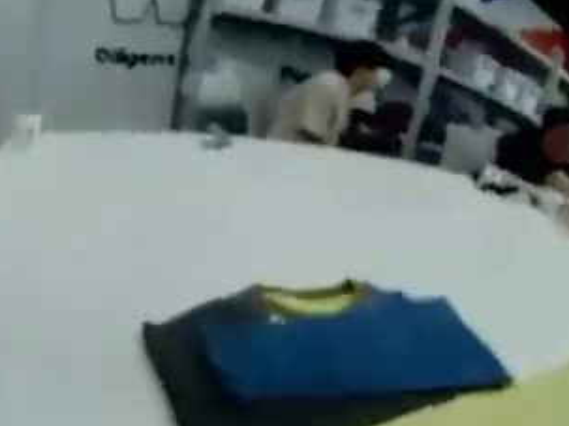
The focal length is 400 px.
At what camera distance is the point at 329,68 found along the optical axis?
2.885 meters

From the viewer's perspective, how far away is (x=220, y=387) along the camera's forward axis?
27.6 centimetres

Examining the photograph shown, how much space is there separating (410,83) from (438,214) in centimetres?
234.7

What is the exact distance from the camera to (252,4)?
2.061 meters

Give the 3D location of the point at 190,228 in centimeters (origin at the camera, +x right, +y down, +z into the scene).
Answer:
(-12.7, 1.9, 53.6)

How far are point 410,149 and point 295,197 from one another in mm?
2172

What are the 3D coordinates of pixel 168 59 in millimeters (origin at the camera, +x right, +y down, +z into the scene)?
(-763, -1084, 2521)

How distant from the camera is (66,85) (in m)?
2.290

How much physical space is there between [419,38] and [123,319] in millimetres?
3095

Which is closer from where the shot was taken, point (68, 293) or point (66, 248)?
point (68, 293)

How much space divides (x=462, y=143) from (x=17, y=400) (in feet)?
8.147

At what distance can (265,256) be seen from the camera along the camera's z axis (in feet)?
1.654

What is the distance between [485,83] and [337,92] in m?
1.817

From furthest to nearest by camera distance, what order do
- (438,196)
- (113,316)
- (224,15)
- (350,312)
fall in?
(224,15) > (438,196) > (350,312) > (113,316)

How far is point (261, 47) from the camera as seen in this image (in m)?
2.655

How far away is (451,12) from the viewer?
2581mm

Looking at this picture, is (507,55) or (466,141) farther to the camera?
(507,55)

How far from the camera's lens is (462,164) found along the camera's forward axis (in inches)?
90.97

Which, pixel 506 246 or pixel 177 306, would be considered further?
pixel 506 246

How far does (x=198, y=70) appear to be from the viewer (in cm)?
209.5

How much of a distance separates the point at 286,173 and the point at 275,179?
67mm

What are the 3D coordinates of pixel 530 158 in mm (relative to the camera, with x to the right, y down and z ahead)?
(1379, -374, 1946)

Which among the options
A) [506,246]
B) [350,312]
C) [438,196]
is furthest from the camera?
[438,196]
